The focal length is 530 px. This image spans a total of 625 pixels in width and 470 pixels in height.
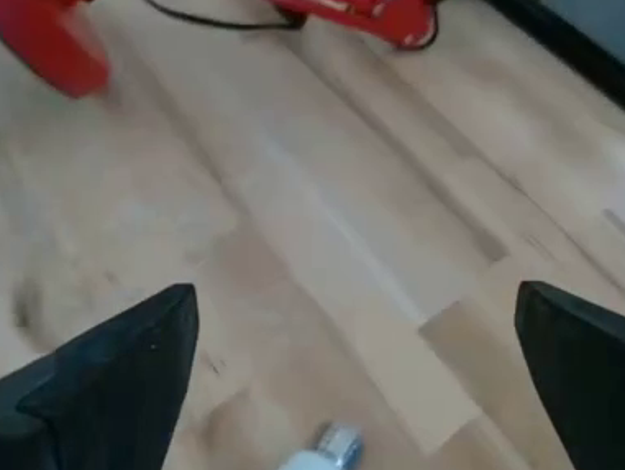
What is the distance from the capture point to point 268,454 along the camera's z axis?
0.841 ft

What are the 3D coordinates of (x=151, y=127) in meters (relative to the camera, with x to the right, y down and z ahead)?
(-0.109, -0.073, 0.358)

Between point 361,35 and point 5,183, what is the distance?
0.933ft

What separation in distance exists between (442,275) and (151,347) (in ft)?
0.85

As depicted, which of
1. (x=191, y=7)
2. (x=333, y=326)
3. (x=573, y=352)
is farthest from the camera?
(x=191, y=7)

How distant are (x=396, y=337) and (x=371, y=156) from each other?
5.07 inches

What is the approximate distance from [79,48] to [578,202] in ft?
1.08

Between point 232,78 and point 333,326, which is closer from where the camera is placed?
point 333,326

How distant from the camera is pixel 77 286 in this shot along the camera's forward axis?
29.1 centimetres

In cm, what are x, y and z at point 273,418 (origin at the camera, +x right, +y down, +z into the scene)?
(-1.9, 9.0, 26.6)

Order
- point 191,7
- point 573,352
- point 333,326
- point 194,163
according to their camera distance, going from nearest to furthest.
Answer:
point 573,352, point 333,326, point 194,163, point 191,7

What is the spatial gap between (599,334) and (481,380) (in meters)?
0.22

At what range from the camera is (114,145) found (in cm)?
34.5

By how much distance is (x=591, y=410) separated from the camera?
83 mm

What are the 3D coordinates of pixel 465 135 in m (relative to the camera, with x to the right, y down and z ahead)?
(0.110, -0.072, 0.380)

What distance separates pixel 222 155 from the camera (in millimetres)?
350

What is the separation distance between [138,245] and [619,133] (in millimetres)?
355

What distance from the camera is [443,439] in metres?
0.27

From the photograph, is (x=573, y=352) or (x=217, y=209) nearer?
(x=573, y=352)

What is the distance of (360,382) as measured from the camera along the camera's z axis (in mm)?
279

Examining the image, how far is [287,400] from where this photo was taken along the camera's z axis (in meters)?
0.27

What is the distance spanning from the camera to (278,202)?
0.33 m

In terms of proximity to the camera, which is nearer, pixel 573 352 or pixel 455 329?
pixel 573 352
